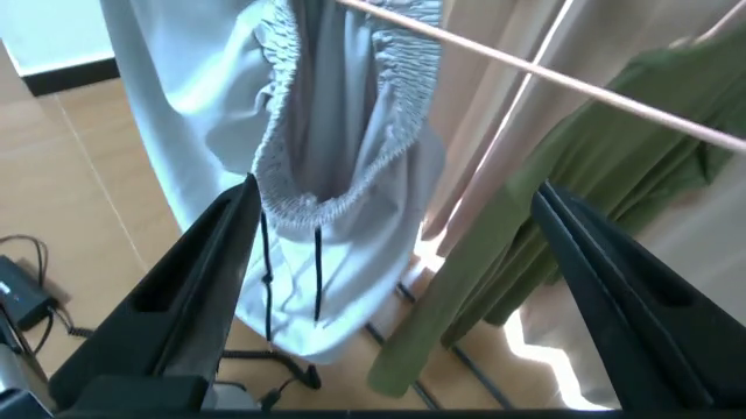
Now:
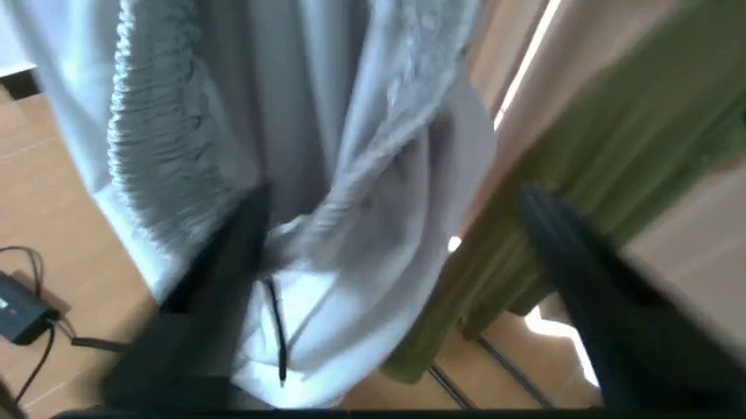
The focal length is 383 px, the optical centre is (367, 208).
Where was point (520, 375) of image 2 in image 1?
[499, 396]
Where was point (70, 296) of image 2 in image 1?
[71, 287]
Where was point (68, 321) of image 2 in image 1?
[66, 311]
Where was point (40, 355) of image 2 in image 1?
[37, 342]
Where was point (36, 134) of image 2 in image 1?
[54, 130]
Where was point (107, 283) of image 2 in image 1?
[108, 277]
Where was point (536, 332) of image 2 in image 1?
[516, 354]
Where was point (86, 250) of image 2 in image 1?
[91, 244]
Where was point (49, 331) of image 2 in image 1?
[48, 319]
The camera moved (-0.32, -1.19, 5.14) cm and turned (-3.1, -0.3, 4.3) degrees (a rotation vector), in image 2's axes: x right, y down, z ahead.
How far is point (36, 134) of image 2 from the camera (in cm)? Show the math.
Same point in image 1: (54, 130)
Lens distortion: small
Without the rotation = (54, 130) rotated by (3.1, 0.3, -4.3) degrees = (48, 132)
Disparity in x = 48 − 36 = 12 px
Pixels from centre = 48 − 367 = -319 px
Depth = (focal length × move right − pixels from centre × move ahead) / disparity = (383 × (-0.32) − (-319) × 5.14) / 12 = (-122.56 − (-1639.66)) / 12 = 1517.1 / 12 = 126.4 cm
